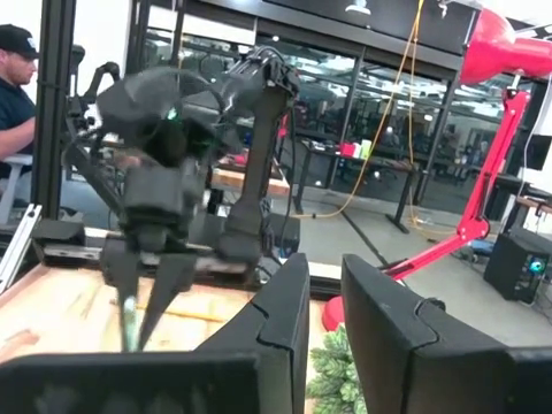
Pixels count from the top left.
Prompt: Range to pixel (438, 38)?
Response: 4.703 meters from the camera.

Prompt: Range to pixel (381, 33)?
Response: 4.688 meters from the camera.

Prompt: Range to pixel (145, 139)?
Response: 0.336 meters from the camera.

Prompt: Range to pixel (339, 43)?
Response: 4.711 meters from the camera.

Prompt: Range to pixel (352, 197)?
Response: 4.927 meters from the camera.

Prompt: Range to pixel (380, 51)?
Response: 4.724 meters from the camera.

